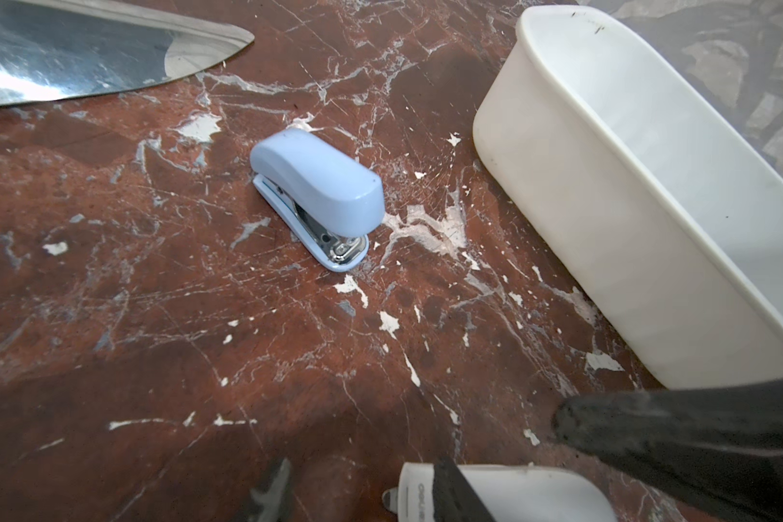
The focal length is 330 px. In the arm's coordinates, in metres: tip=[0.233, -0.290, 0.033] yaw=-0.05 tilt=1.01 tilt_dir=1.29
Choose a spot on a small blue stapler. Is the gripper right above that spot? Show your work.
Small blue stapler: at (322, 192)
Spot straight below the gripper: (334, 477)
Gap right in the picture ≈ -0.017 m
Gap up in the picture ≈ 0.087 m
Picture right, in the arm's axes = (cos(yaw), sin(yaw)) = (cos(-0.05), sin(-0.05)) = (0.999, -0.050)
Picture up, in the arm's axes = (-sin(yaw), cos(yaw)) = (0.050, 0.999)
Move = gap right * picture right + gap up * picture up = -0.017 * (0.999, -0.050) + 0.087 * (0.050, 0.999) = (-0.013, 0.088) m
New position = tip + move = (0.233, -0.290) + (-0.013, 0.088) = (0.220, -0.202) m
Distance to move = sqrt((-0.013)^2 + 0.088^2) = 0.089 m
Lined up (within 0.02 m)? 0.089 >= 0.02, so no
